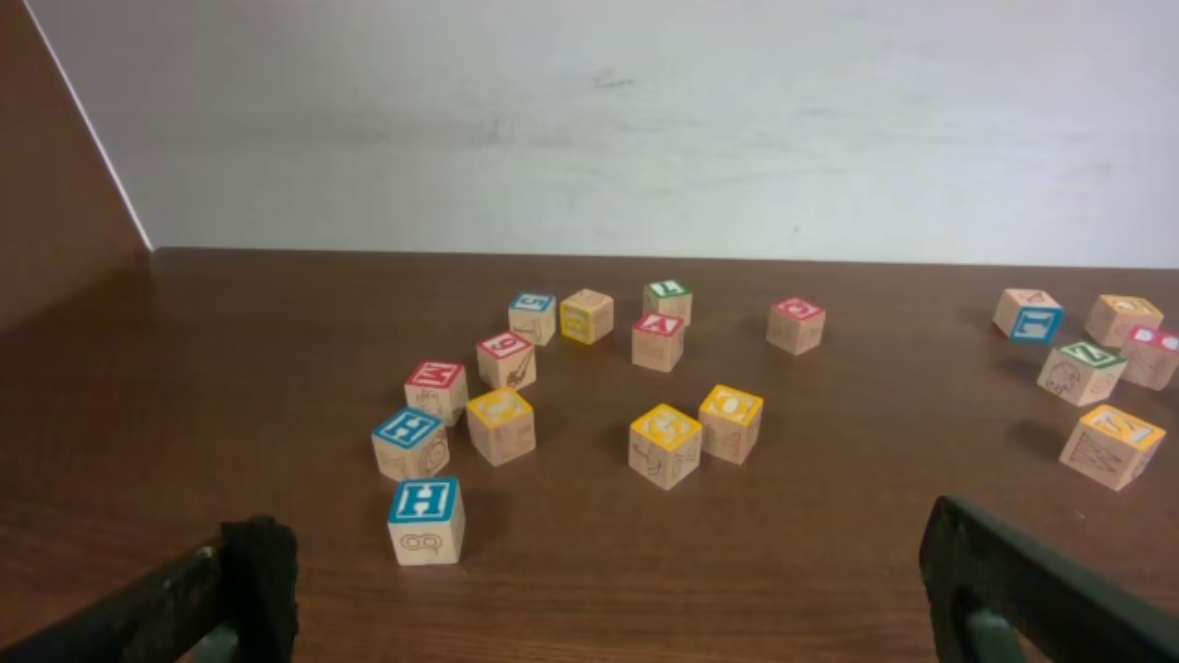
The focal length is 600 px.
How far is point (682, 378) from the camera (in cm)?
43.3
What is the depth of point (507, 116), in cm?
57.1
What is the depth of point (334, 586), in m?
0.284
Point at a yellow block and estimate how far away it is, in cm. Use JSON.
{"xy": [665, 424], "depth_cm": 33.8}
